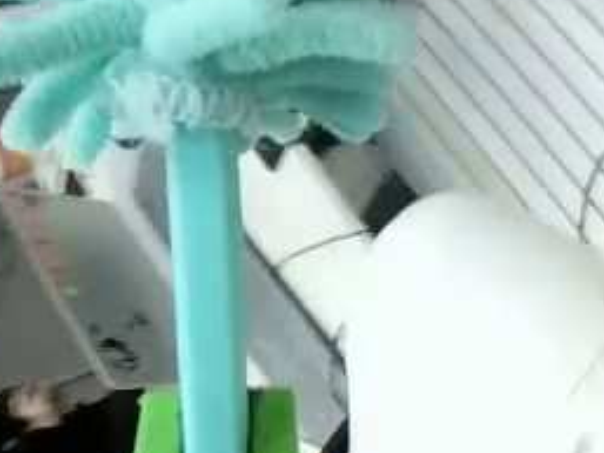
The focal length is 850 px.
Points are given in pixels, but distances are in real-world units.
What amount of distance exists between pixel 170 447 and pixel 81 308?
2.988ft

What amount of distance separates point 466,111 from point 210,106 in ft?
2.387

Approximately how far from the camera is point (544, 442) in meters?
0.296

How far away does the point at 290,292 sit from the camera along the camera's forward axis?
0.930m

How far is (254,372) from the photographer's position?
1005mm

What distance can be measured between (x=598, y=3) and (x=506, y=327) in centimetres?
44.7

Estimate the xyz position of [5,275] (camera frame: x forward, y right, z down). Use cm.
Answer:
(324.5, -118.0, 19.8)

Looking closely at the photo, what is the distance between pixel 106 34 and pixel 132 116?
0.040ft

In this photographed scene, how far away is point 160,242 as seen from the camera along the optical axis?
113.1cm

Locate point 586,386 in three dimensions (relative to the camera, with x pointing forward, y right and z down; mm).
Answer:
(292, 104, 57)

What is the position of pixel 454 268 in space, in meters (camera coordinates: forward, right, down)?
(0.329, 0.060, 0.016)

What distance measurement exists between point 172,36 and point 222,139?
18 mm

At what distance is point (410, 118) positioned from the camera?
2.844ft

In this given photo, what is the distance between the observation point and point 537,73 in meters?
0.729

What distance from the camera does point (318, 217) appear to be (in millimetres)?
867

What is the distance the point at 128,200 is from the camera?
118.6cm

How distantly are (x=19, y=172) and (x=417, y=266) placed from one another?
1.139m

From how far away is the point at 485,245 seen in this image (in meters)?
0.332
